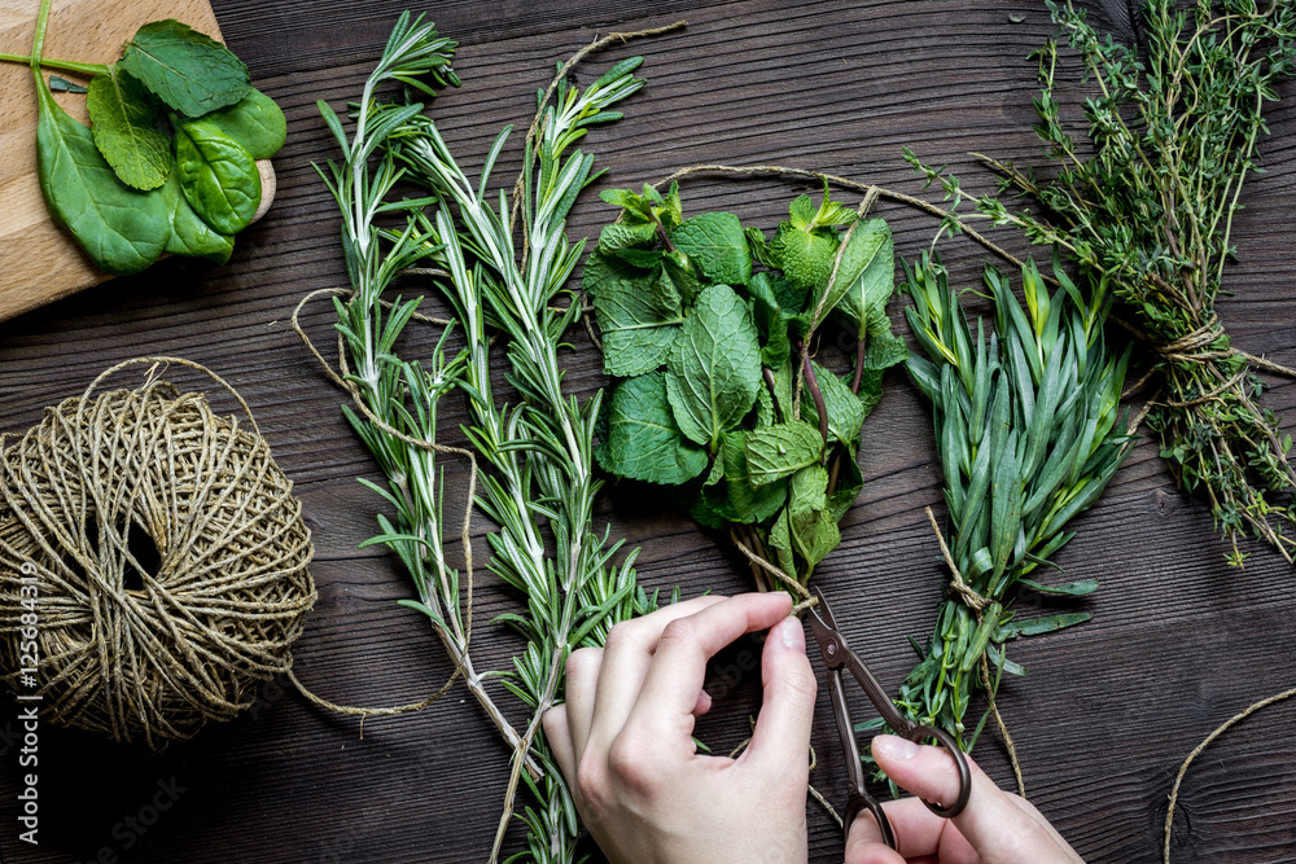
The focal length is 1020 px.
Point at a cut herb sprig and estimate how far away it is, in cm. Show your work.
Position in the image: (1010, 464)
Opposite edges: (967, 748), (1033, 266)
Size in pixels = √((1033 − 967)² + (748 − 266)²) = 486 px
Actual size ≈ 18.6 cm
Distance from the camera = focal length × actual size ÷ size in pixels = 1020 × 18.6 ÷ 486 = 39.0 cm
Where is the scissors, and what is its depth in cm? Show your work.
Position in the image: (891, 718)
Opposite edges: (815, 591), (942, 816)
Size in pixels = √((942 − 815)² + (816 − 591)²) = 258 px
Actual size ≈ 9.2 cm
Distance from the camera = focal length × actual size ÷ size in pixels = 1020 × 9.2 ÷ 258 = 36.4 cm
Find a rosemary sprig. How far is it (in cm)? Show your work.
Position in the image: (376, 340)
Opposite edges: (397, 23), (537, 770)
Size in pixels = √((537 − 397)² + (770 − 23)²) = 760 px
Actual size ≈ 29.1 cm
Distance from the camera = focal length × actual size ÷ size in pixels = 1020 × 29.1 ÷ 760 = 39.1 cm
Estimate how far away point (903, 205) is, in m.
0.413
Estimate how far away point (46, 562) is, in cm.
33.5
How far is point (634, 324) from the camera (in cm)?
38.5
